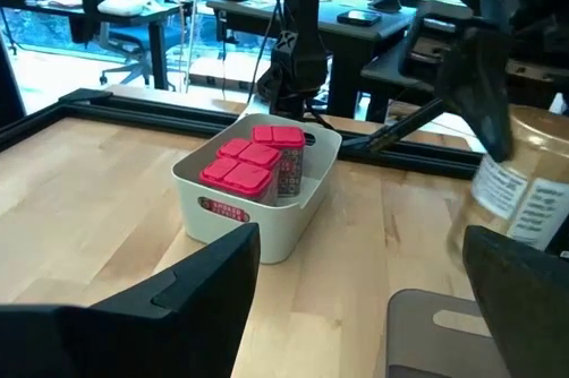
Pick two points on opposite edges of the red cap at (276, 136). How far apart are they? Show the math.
Actual span ≈ 6.4 cm
Endpoints: (252, 136), (304, 136)
Apparent span = 304 - 252 = 52 px
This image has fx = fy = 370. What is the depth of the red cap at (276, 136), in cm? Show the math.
Depth = focal length × actual span / apparent span = 370 × 6.4 / 52 = 45.5 cm
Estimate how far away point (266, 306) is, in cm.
34.0
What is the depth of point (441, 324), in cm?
27.7
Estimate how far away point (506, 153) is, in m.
0.215
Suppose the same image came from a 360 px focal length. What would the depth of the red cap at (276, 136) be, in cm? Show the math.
Depth = focal length × actual span / apparent span = 360 × 6.4 / 52 = 44.3 cm
